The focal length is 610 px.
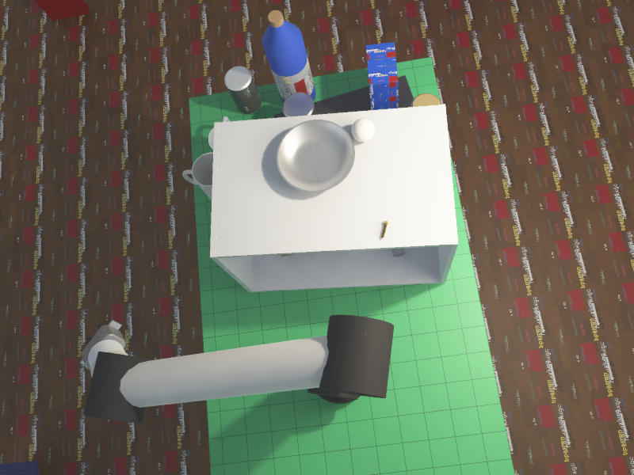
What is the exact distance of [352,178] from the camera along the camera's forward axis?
1123mm

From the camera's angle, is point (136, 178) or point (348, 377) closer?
point (348, 377)

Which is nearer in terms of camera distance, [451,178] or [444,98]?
[451,178]

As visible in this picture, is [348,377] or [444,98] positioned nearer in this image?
[348,377]

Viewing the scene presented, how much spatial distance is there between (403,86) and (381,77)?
193 millimetres

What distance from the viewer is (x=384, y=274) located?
54.03 inches

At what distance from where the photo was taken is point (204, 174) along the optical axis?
1465 mm

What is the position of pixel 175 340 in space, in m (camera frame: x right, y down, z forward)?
(-0.517, 0.375, 2.244)

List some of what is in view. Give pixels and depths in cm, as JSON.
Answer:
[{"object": "bottle", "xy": [288, 57], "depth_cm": 131.4}, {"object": "box", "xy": [383, 76], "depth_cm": 133.7}, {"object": "can", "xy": [242, 89], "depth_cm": 143.3}, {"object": "bowl", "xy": [315, 155], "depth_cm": 114.1}]

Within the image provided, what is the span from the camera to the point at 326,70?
2493 mm

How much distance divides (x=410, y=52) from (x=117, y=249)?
139.8 centimetres

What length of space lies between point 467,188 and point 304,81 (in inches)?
41.17

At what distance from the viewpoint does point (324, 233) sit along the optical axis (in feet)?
3.607

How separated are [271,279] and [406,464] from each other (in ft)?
1.605

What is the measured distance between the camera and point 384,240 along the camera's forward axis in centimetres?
108.2

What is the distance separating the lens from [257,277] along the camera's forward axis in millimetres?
1407

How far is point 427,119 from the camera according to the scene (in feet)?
3.736

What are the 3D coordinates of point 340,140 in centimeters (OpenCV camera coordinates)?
(4.3, -17.9, 113.4)
